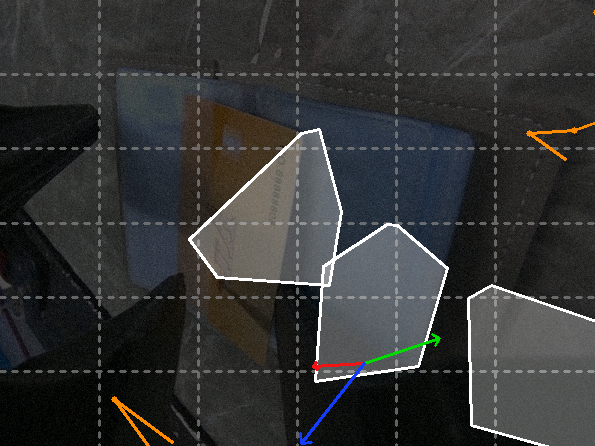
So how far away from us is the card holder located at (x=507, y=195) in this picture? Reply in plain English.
The card holder located at (x=507, y=195) is at a depth of 9.7 cm.

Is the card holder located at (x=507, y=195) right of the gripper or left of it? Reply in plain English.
In the photo, the card holder located at (x=507, y=195) is found to the right of the gripper.

